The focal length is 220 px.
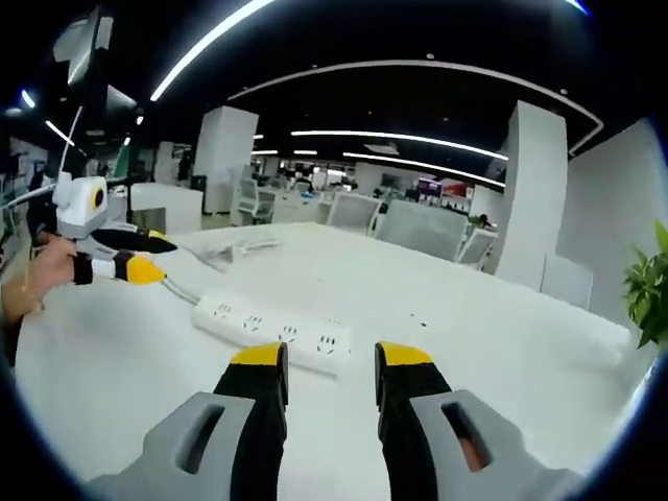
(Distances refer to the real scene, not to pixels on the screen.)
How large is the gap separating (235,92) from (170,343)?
4574 mm

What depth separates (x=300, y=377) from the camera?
0.676ft

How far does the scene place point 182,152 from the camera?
3986mm

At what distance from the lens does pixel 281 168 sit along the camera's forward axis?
15.952ft

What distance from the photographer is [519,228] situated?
6.002ft

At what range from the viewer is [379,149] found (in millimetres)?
4311

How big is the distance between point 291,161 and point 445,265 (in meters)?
4.772

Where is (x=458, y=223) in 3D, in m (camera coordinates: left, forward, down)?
(-0.585, 0.904, -0.128)

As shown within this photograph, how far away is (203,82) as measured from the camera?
2.576 meters

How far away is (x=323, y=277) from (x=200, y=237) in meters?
0.399

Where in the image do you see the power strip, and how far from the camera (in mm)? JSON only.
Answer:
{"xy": [273, 330], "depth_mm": 241}

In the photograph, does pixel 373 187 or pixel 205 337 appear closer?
pixel 205 337

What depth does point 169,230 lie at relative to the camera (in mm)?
1630

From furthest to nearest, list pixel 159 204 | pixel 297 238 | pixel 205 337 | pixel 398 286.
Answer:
pixel 159 204
pixel 297 238
pixel 398 286
pixel 205 337

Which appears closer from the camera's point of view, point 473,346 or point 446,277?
point 473,346

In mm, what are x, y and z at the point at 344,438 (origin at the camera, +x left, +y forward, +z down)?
(-10, 139, 162)

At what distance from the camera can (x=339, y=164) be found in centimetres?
466.3

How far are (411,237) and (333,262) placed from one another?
0.625 meters
